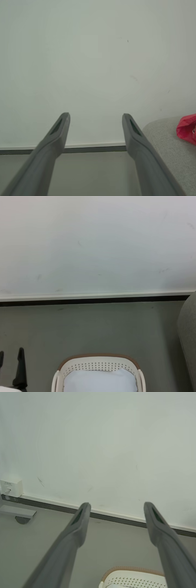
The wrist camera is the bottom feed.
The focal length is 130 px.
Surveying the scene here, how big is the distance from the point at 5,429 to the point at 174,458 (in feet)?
2.547

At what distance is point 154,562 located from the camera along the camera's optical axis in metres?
0.610

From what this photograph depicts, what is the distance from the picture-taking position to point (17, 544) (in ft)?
1.991

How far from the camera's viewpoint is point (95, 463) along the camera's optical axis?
64.9 cm

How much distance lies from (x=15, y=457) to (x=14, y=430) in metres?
0.126

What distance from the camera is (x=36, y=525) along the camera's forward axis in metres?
0.712

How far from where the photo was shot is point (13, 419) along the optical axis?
61.4 cm

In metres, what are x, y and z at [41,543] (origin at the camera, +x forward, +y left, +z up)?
(0.628, 0.259, -0.246)

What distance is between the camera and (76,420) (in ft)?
1.881

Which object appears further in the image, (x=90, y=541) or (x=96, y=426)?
(x=90, y=541)

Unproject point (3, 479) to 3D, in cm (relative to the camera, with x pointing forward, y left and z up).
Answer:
(72.6, 47.9, 5.1)

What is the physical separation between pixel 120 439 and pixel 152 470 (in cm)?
21.6

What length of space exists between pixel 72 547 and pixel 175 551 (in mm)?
56

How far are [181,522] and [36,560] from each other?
2.597 ft

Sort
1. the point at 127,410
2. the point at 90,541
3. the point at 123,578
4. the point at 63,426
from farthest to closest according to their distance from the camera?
the point at 90,541 > the point at 63,426 > the point at 127,410 > the point at 123,578

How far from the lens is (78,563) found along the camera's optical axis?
56.6 centimetres

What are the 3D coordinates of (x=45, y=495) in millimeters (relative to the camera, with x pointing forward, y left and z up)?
(781, 290, -29)

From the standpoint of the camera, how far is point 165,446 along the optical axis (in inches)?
22.18

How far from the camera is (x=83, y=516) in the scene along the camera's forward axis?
9.3cm

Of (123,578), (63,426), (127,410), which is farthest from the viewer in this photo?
(63,426)

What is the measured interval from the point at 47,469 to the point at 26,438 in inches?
6.37

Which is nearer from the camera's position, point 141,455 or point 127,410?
point 127,410

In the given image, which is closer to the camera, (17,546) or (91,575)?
(91,575)
